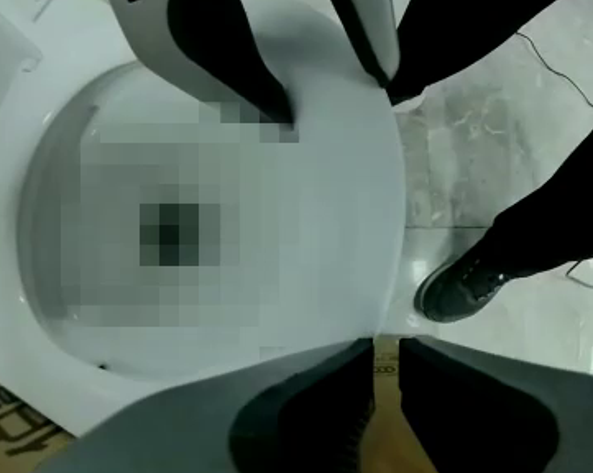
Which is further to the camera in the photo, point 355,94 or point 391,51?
point 355,94

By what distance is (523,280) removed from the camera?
406mm

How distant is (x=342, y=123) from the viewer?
126mm

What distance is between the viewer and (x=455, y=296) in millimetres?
403

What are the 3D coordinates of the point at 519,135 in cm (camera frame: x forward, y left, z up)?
(42.0, -54.0, 26.0)

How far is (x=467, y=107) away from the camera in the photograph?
0.461 meters

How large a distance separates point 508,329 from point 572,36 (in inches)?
43.74

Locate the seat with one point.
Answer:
(335, 229)

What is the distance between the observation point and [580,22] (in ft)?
1.135

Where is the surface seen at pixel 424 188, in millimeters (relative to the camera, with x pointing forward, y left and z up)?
(478, -271, 106)

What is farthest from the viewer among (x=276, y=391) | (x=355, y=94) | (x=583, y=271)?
(x=583, y=271)

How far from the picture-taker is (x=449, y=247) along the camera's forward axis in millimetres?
457

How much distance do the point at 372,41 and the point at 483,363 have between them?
13.6 cm

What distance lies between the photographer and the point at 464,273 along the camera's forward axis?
0.391 m

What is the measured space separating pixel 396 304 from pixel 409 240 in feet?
0.462

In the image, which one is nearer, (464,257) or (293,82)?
(293,82)

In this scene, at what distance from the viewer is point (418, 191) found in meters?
0.482

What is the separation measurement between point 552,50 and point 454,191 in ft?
2.314
